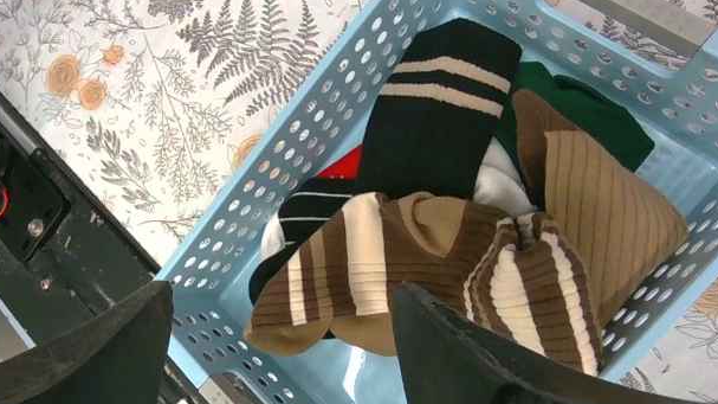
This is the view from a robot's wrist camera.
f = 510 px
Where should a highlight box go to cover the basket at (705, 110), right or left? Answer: Right.
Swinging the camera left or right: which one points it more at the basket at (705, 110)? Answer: Right.
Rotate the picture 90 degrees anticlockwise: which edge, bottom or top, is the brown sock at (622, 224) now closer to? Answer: Top.
